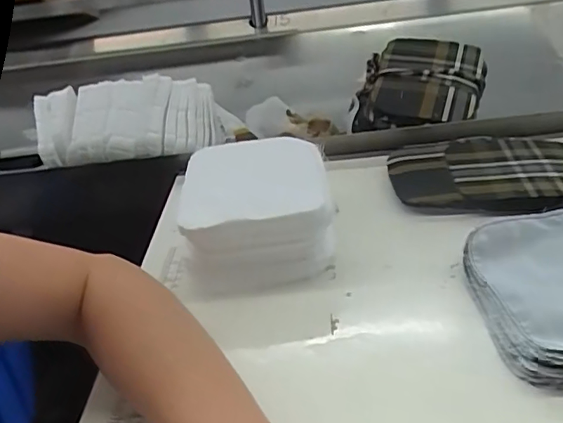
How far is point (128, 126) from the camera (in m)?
0.657
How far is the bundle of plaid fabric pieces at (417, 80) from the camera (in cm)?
68.2
